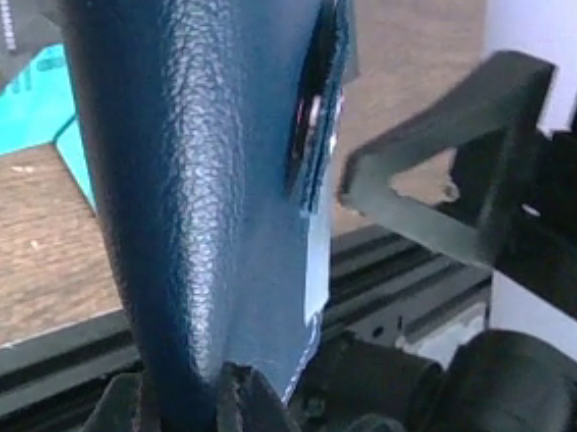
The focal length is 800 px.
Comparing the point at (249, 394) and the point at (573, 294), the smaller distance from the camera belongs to the point at (249, 394).
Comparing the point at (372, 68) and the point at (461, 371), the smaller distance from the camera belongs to the point at (461, 371).
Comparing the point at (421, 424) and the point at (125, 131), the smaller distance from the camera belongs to the point at (125, 131).
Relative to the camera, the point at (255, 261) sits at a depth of 86mm.
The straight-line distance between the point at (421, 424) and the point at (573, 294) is 221mm.
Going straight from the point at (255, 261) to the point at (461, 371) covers 377mm.
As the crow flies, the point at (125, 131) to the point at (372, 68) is 463mm.
